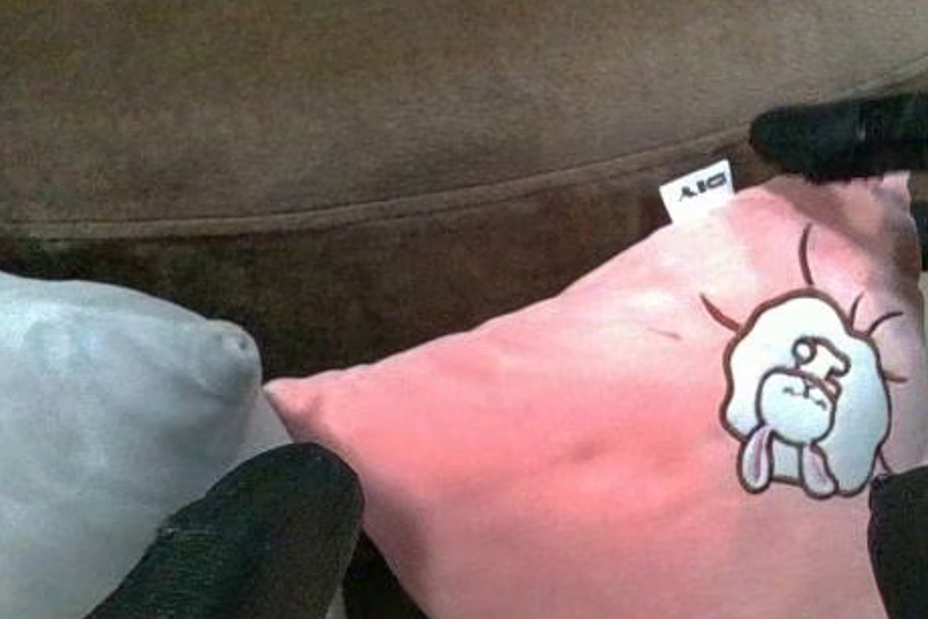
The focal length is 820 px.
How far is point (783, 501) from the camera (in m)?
0.303
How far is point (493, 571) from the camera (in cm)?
30.7
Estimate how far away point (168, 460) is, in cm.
20.5
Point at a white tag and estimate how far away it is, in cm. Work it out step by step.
Pixel: (697, 194)
Edge pixels: (665, 207), (731, 180)
Apparent size = sqrt((731 - 665)**2 + (207 - 180)**2) = 71 px
True size ~ 2.9 cm
Depth = focal length * true size / apparent size = 820 * 2.9 / 71 = 33.5 cm
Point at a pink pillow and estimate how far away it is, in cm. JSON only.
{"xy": [616, 476], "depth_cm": 29.0}
